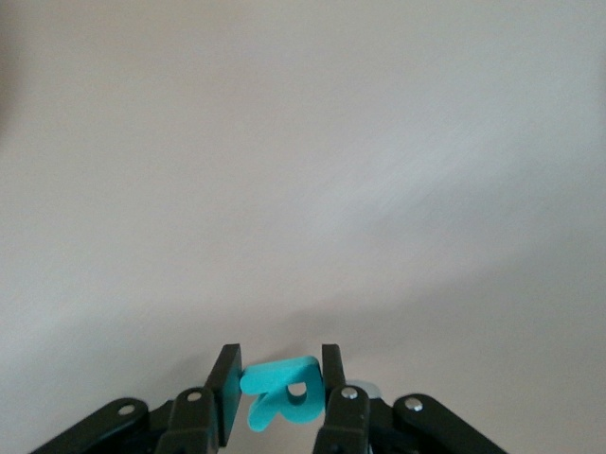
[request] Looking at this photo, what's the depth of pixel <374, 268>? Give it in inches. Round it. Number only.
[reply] 9
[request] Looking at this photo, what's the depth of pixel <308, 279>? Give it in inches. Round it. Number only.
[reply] 9
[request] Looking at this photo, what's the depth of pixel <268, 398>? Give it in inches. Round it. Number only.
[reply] 6
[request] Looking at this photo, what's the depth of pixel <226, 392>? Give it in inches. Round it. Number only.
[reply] 5
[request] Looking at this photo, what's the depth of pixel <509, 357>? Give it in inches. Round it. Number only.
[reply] 9
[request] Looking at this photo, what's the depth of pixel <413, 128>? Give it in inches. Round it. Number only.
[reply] 9
